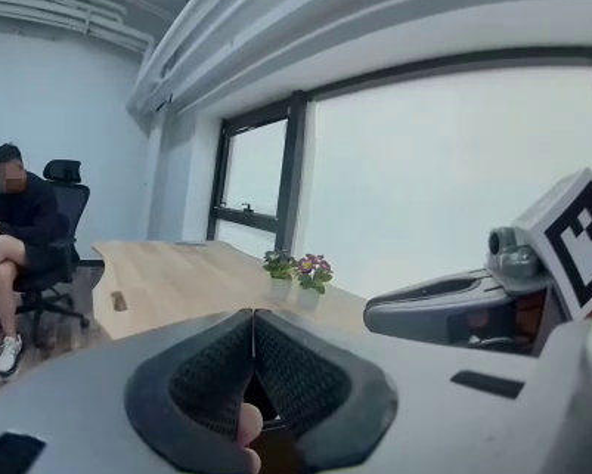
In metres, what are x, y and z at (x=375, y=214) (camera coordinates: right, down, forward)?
(0.407, -0.106, 1.138)

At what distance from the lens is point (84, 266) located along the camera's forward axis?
6.101 ft

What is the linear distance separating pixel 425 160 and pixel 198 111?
1.763 m

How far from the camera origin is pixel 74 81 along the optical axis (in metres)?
1.281

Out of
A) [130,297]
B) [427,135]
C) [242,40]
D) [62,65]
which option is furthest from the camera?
[62,65]

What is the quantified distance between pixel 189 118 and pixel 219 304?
75.17 inches

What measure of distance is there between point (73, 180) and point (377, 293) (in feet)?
6.895

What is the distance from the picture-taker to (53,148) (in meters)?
1.337

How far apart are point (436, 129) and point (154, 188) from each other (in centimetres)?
238.6

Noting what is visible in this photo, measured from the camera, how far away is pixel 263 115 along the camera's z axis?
4.920 feet

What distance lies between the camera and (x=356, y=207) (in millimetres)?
1200

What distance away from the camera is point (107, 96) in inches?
63.46

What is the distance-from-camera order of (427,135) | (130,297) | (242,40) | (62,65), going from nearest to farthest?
(130,297) → (427,135) → (242,40) → (62,65)

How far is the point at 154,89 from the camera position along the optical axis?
61.77 inches

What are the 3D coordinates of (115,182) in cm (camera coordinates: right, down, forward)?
(-203.1, -58.0, 196.0)

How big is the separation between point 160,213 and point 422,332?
8.345 ft

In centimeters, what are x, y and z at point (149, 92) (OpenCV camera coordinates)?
(-139.7, -141.8, 159.3)

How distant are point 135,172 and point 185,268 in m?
2.153

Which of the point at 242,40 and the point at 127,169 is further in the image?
the point at 127,169

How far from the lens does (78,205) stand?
109.3cm

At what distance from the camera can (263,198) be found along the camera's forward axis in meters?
1.612

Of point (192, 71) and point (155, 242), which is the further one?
point (192, 71)

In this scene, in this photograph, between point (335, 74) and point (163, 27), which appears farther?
point (163, 27)
